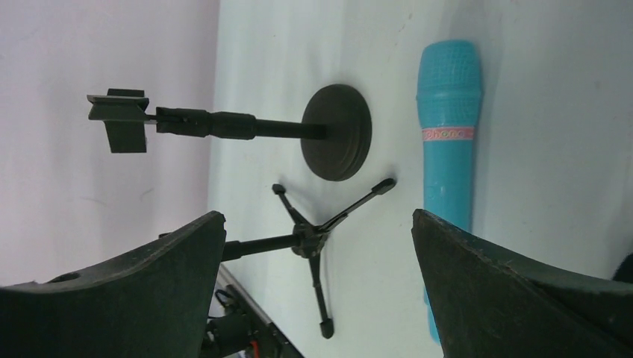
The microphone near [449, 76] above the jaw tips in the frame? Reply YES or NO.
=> YES.
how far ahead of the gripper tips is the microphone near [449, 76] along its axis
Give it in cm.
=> About 11.5 cm, forward only.
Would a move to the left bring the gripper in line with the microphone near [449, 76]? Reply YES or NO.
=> NO
